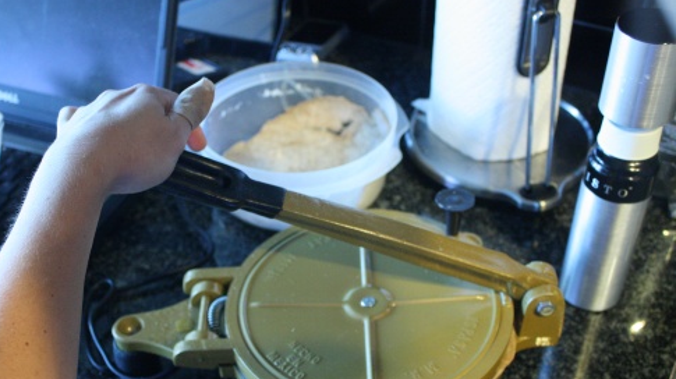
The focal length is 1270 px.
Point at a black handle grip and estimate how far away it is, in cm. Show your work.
Position in the image: (222, 187)
Opposite edges: (172, 173), (282, 204)
Apparent span = √((282 − 172)² + (204 − 173)²) = 114 px
Actual span ≈ 7.0 cm
Distance = focal length × actual span / apparent span = 1270 × 7.0 / 114 = 78.0 cm
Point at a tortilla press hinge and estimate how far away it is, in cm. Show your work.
Position in the image: (183, 325)
Opposite edges: (127, 351), (236, 273)
Apparent span = √((236 − 127)² + (351 − 273)²) = 134 px
Actual span ≈ 8.8 cm
Distance = focal length × actual span / apparent span = 1270 × 8.8 / 134 = 83.4 cm
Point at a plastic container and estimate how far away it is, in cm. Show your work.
Position in the image: (290, 91)
Opposite edges: (213, 102), (402, 156)
Apparent span = √((402 − 213)² + (156 − 102)²) = 197 px
Actual span ≈ 15.9 cm
Distance = focal length × actual span / apparent span = 1270 × 15.9 / 197 = 102.5 cm
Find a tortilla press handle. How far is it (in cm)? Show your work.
Position in the image: (382, 241)
Opposite edges: (176, 166), (563, 305)
Apparent span = √((563 − 176)² + (305 − 166)²) = 411 px
Actual span ≈ 25.6 cm
Distance = focal length × actual span / apparent span = 1270 × 25.6 / 411 = 79.1 cm
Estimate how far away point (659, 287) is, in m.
0.90
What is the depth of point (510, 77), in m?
0.94
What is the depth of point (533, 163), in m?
0.99
